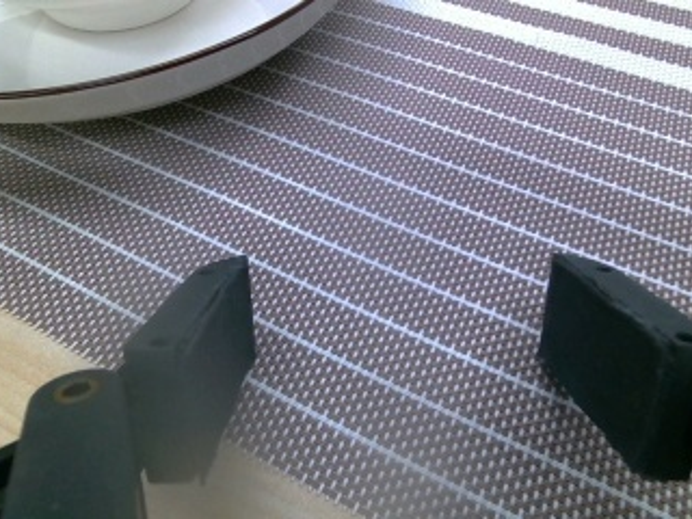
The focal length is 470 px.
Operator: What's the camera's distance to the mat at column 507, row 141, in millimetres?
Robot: It's about 137mm away.
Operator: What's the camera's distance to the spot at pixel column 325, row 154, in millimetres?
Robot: It's about 136mm away.
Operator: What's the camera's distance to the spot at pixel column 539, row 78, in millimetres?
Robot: It's about 150mm away.
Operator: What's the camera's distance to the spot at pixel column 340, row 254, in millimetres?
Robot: It's about 120mm away.
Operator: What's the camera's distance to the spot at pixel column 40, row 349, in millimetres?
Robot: It's about 109mm away.
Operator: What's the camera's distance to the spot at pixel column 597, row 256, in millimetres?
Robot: It's about 117mm away.
